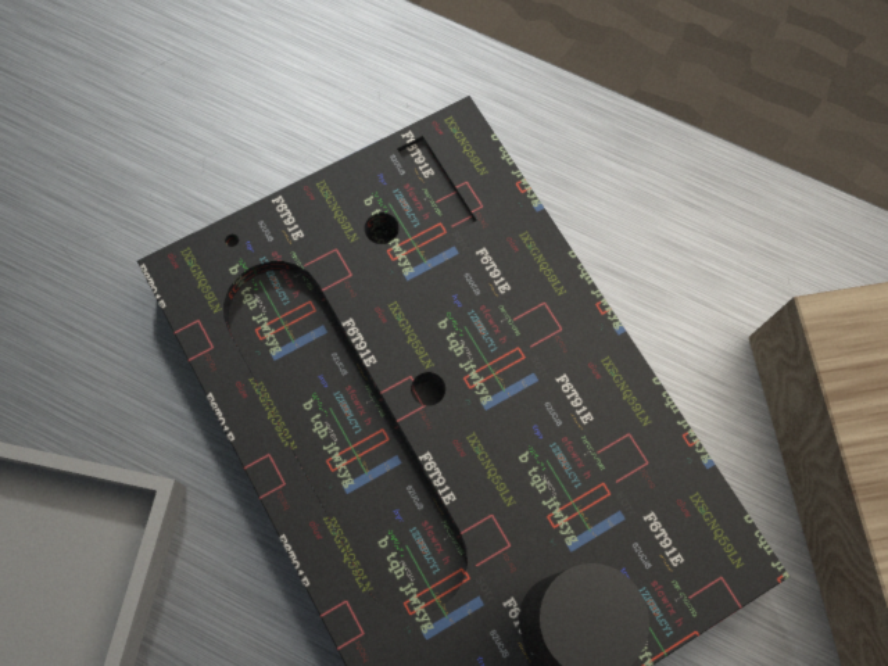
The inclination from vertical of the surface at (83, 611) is 90 deg.
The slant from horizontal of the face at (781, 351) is 90 deg.
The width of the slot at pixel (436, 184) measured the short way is 0.01 m.
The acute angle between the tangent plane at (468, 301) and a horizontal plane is 0 deg.
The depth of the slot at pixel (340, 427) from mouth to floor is 0.01 m.
